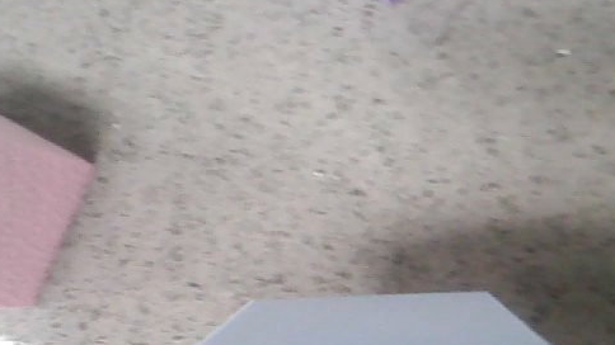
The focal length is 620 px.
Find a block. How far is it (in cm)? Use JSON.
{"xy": [22, 182], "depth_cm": 20.6}
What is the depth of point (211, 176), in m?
0.223
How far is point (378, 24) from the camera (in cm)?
21.2
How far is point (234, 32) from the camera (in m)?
0.225
